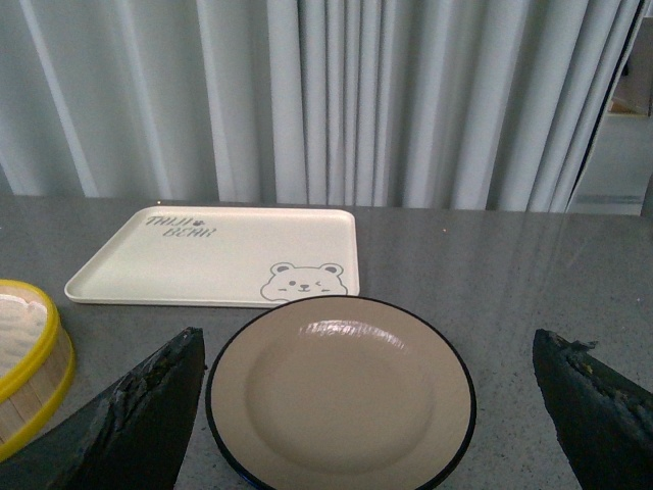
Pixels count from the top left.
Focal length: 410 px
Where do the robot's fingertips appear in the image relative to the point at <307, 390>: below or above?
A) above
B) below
A) above
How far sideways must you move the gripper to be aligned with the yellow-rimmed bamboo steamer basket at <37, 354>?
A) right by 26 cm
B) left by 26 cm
B) left by 26 cm
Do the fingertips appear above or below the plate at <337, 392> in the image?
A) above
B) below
A) above
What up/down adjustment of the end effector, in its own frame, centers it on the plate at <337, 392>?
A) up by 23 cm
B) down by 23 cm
B) down by 23 cm
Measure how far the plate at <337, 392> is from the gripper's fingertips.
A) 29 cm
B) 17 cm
A) 29 cm
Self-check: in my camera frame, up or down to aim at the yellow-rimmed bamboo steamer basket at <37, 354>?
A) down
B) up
A) down
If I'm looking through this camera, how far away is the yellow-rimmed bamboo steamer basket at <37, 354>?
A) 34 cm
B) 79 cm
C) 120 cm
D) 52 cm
A) 34 cm
